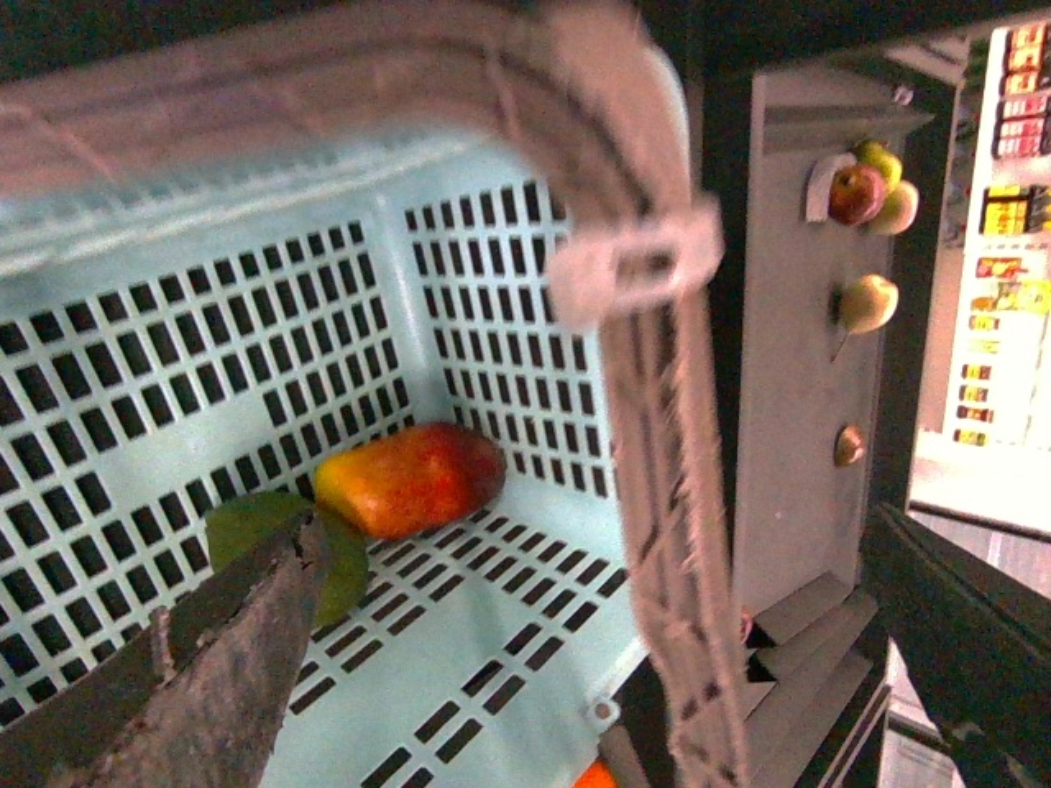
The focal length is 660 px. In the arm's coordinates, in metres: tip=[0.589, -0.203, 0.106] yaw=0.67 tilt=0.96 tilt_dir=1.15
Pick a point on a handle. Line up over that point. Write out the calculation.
Handle: at (657, 494)
Where the gripper would land: (9, 375)
Gap right in the picture ≈ 0.007 m
Gap up in the picture ≈ 0.005 m (measured in the arm's xy plane; from this camera angle, the point appears below the landing spot)
Picture right, in the arm's axes = (cos(yaw), sin(yaw)) = (cos(0.67), sin(0.67)) = (0.784, 0.621)
Picture up, in the arm's axes = (-sin(yaw), cos(yaw)) = (-0.621, 0.784)
Move = gap right * picture right + gap up * picture up = 0.007 * (0.784, 0.621) + 0.005 * (-0.621, 0.784) = (0.002, 0.008) m
Goal = tip + move = (0.589, -0.203) + (0.002, 0.008) = (0.591, -0.195) m
Length of the move = sqrt(0.002^2 + 0.008^2) = 0.008 m
Lined up before the move (within 0.02 m)? 0.008 < 0.02, so yes
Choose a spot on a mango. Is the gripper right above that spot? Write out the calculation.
Mango: at (413, 480)
Where the gripper would land: (9, 375)
Gap right in the picture ≈ 0.165 m
Gap up in the picture ≈ -0.063 m
Picture right, in the arm's axes = (cos(yaw), sin(yaw)) = (cos(0.67), sin(0.67)) = (0.784, 0.621)
Picture up, in the arm's axes = (-sin(yaw), cos(yaw)) = (-0.621, 0.784)
Move = gap right * picture right + gap up * picture up = 0.165 * (0.784, 0.621) + (-0.063) * (-0.621, 0.784) = (0.168, 0.053) m
Goal = tip + move = (0.589, -0.203) + (0.168, 0.053) = (0.757, -0.150) m
Length of the move = sqrt(0.168^2 + 0.053^2) = 0.176 m
Lined up (within 0.02 m)? 0.176 >= 0.02, so no
